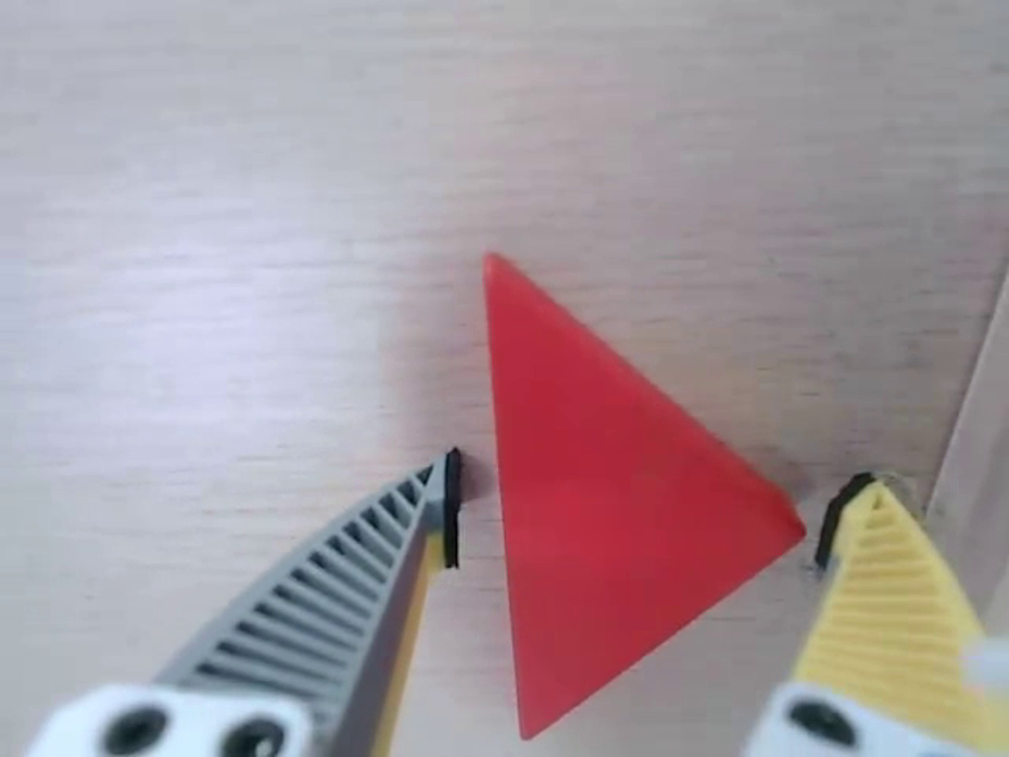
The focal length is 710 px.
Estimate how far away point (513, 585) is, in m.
0.13
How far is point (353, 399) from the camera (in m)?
0.12
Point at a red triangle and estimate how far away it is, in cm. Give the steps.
Pixel: (639, 521)
Edges: (502, 497), (760, 476)
Apparent span = √((760 - 502)² + (497 - 476)²) = 259 px
Real span ≈ 4.3 cm
Distance = focal length × real span / apparent span = 710 × 4.3 / 259 = 11.8 cm
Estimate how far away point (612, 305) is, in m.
0.11
